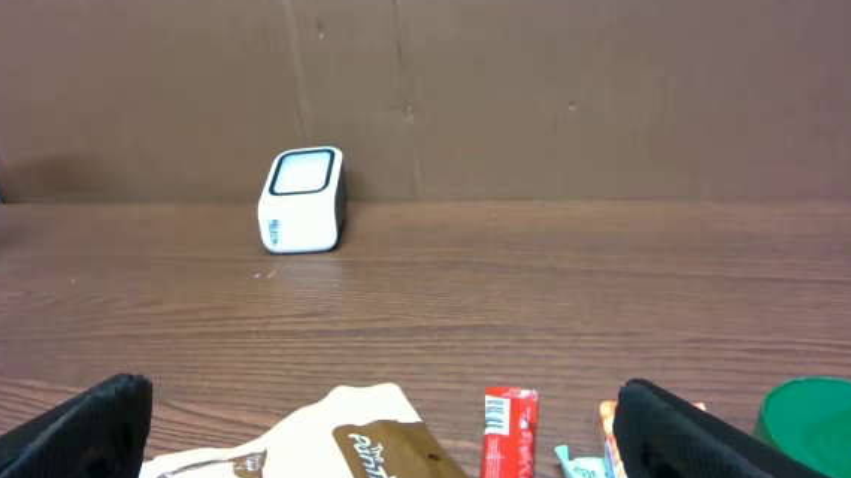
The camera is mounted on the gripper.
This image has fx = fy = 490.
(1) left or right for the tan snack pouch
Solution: left
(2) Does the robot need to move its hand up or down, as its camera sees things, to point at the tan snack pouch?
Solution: down
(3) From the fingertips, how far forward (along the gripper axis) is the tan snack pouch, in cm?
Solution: 12.4 centimetres
